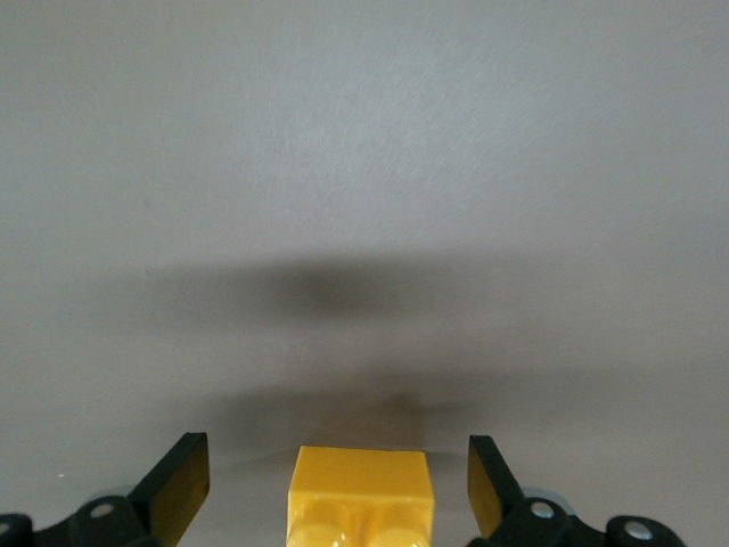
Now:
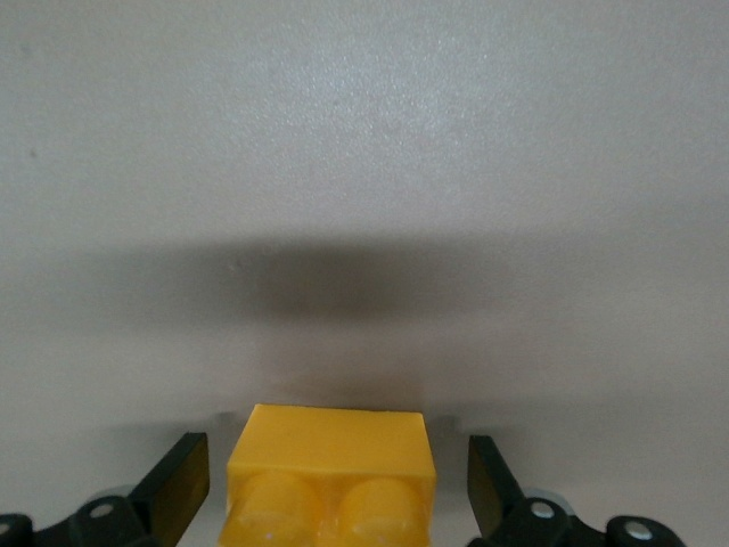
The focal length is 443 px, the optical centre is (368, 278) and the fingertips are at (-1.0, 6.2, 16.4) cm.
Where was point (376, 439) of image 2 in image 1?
[390, 472]
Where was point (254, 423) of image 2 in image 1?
[302, 459]
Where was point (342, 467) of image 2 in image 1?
[366, 493]
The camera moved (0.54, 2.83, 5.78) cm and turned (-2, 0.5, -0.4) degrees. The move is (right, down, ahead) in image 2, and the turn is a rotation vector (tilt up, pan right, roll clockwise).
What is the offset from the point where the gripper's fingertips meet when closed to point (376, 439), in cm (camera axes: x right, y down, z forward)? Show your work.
Same point in image 1: (390, 472)
Lens distortion: small
Without the rotation = (390, 472) rotated by (2, -0.5, 0.4) degrees = (385, 454)
Disparity in y = 454 - 439 = 15 px
Pixels from centre = 454 - 278 = 176 px
Depth = (focal length * move down - pixels from centre * move ahead) / disparity = (443 * 2.83 - 176 * 5.78) / 15 = (1253.69 - 1017.28) / 15 = 236.41 / 15 = 15.8 cm
Right of the camera = (x - centre x) * depth / focal length = (376 - 368) * 15.8 / 443 = 0.3 cm
Down from the camera = (y - centre y) * depth / focal length = (439 - 278) * 15.8 / 443 = 5.7 cm
From the fingertips = (right, down, depth) - fingertips = (0.3, 5.7, 15.8) - (-1.0, 6.2, 16.4) = (1.3, -0.5, -0.6) cm
Between the fingers? yes
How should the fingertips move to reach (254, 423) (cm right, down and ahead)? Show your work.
Same point in image 1: (302, 459)
Lens distortion: small
Without the rotation = (302, 459) rotated by (2, -0.5, 0.4) degrees = (298, 441)
Disparity in x = 298 - 254 = 44 px
Pixels from centre = 298 - 368 = -70 px
Depth = (focal length * move right - pixels from centre * move ahead) / disparity = (443 * 0.54 - (-70) * 5.78) / 44 = (239.22 - (-404.6)) / 44 = 643.82 / 44 = 14.6 cm
Right of the camera = (x - centre x) * depth / focal length = (254 - 368) * 14.6 / 443 = -3.8 cm
Down from the camera = (y - centre y) * depth / focal length = (423 - 278) * 14.6 / 443 = 4.8 cm
From the fingertips = (right, down, depth) - fingertips = (-3.8, 4.8, 14.6) - (-1.0, 6.2, 16.4) = (-2.8, -1.4, -1.8) cm
Between the fingers? maybe
